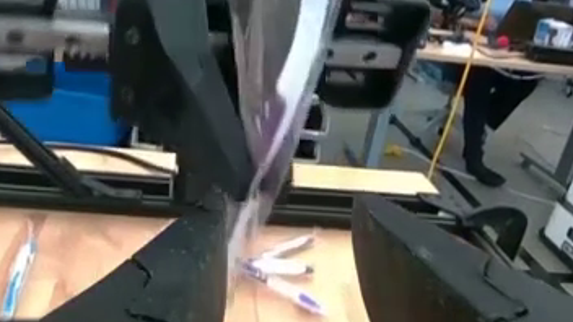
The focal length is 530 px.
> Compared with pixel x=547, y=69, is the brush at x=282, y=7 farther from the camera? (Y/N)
N.
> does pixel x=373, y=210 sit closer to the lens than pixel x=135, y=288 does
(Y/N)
N.
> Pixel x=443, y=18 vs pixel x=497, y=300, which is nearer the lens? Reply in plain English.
It's pixel x=497, y=300.
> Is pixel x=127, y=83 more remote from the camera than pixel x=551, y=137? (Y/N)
N.
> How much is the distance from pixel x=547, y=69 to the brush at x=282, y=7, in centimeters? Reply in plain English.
That's roughly 256.2 cm.
